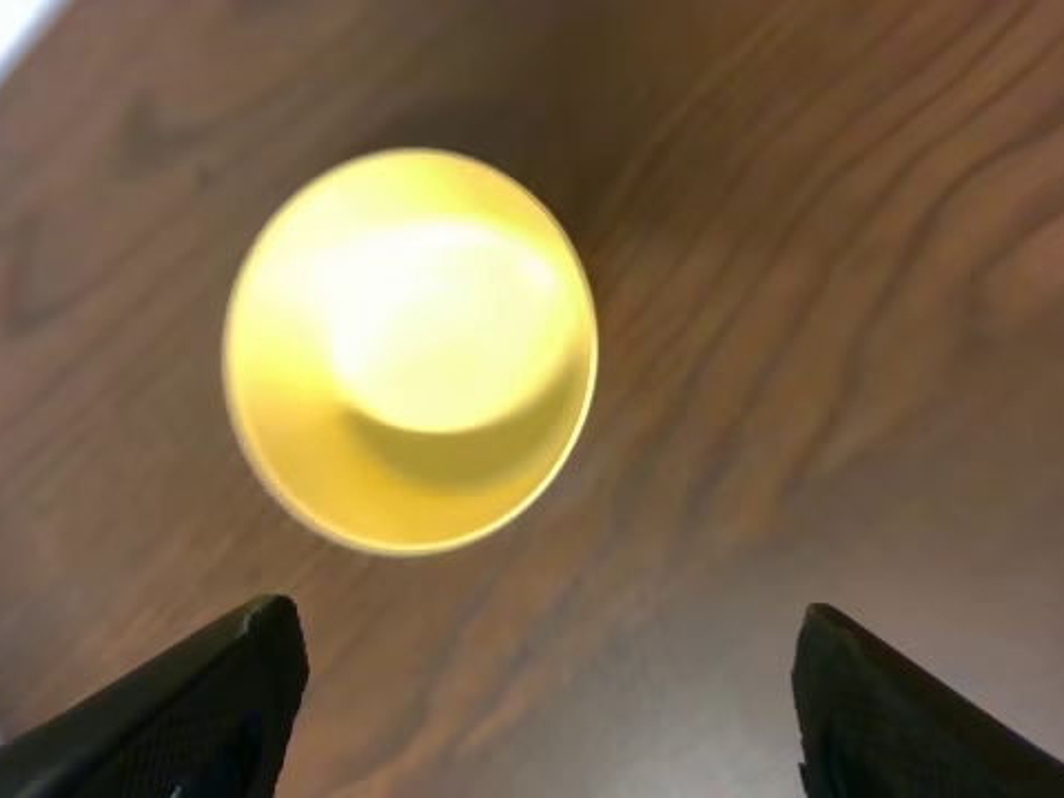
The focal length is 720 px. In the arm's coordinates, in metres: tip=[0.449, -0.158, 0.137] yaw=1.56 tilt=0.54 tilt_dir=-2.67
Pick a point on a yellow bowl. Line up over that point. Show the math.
Yellow bowl: pixel (415, 340)
Going straight down, the gripper lands at: (659, 522)
Error right in the image ≈ -0.086 m
Error up in the image ≈ 0.061 m
Image right, in the arm's axes = (cos(yaw), sin(yaw)) = (cos(1.56), sin(1.56)) = (0.011, 1.000)
Image up, in the arm's axes = (-sin(yaw), cos(yaw)) = (-1.000, 0.011)
Move = error right × image right + error up × image up = -0.086 × (0.011, 1.000) + 0.061 × (-1.000, 0.011) = (-0.062, -0.085) m
New position = tip + move = (0.449, -0.158) + (-0.062, -0.085) = (0.387, -0.243) m
Distance to move = √((-0.062)² + (-0.085)²) = 0.105 m
Lined up before moving (within 0.02 m)? 0.105 ≥ 0.02, so no
